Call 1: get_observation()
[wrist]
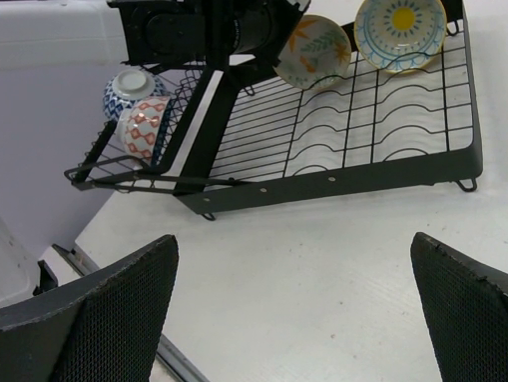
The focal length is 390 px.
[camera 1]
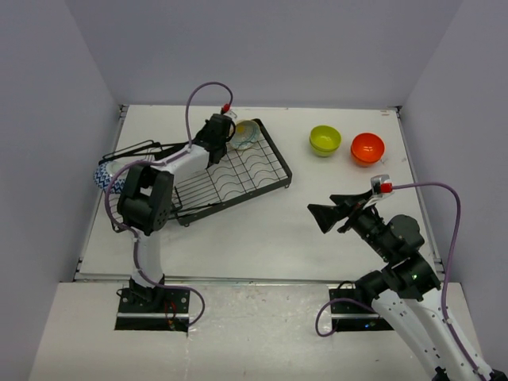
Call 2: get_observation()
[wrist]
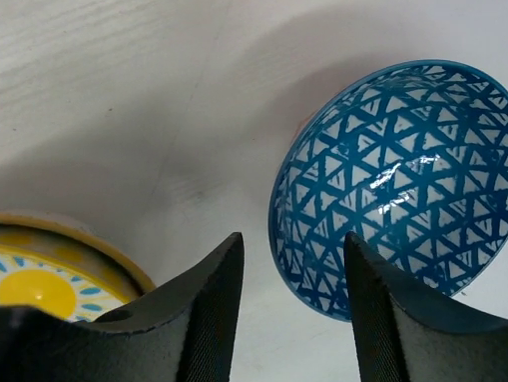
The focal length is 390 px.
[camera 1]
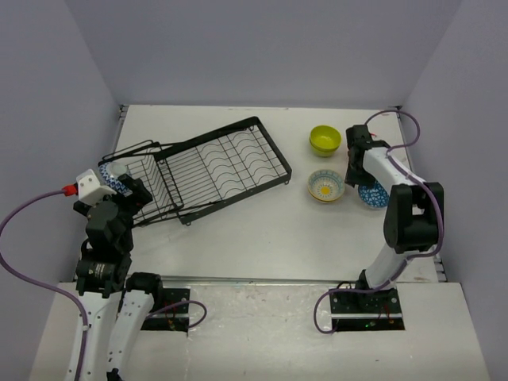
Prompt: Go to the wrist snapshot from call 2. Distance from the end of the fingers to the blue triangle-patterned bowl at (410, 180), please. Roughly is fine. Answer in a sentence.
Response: From the end effector fingertips to the blue triangle-patterned bowl at (410, 180) it is 75 millimetres.

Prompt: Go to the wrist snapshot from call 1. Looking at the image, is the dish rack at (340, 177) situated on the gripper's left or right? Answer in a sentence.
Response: The dish rack at (340, 177) is positioned to the gripper's right.

